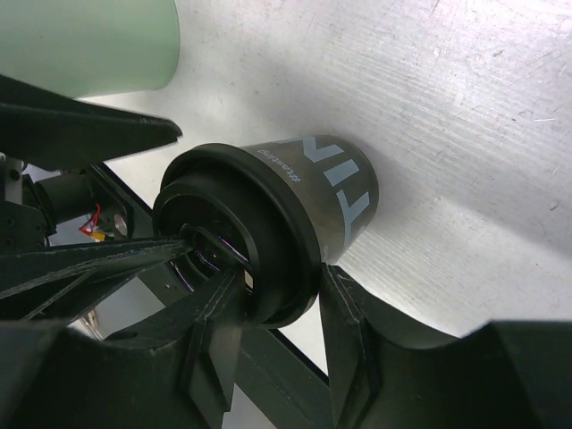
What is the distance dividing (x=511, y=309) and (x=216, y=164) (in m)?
0.168

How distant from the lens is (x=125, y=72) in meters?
0.264

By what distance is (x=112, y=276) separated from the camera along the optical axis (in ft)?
0.510

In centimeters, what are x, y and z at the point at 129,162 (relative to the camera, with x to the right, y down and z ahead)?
(-18.0, -5.9, 40.6)

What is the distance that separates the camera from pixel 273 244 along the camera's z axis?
0.424 ft

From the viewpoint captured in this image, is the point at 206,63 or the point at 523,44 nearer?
the point at 523,44

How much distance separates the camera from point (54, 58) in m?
0.220

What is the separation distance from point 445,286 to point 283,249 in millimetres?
121

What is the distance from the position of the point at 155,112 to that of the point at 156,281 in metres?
0.235

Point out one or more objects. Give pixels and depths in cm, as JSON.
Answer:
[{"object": "green cup", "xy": [89, 40], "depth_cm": 23.0}]

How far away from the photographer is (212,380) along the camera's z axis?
8.6 cm

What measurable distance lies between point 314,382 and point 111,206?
339 millimetres

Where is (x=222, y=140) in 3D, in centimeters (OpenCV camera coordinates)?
(-5.0, -5.9, 28.6)

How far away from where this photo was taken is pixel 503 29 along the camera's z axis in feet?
0.477

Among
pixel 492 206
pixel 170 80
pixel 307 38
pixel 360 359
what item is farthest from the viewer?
pixel 170 80

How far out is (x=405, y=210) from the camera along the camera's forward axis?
0.203 metres

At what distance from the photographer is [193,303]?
0.315 ft

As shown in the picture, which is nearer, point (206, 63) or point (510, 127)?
point (510, 127)
